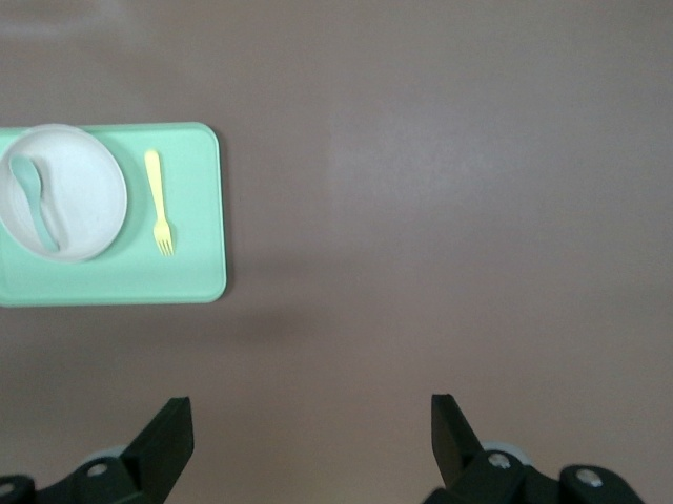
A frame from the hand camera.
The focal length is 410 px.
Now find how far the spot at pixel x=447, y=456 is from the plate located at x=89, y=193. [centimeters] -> 64.9 centimeters
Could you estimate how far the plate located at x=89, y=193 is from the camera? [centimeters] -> 60.6 centimeters
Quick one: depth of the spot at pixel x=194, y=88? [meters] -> 0.589 meters
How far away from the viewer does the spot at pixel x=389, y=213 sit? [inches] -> 23.8 inches
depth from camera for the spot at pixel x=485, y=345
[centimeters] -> 62.3 centimeters
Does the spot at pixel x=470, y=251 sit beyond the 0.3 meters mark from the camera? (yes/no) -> yes
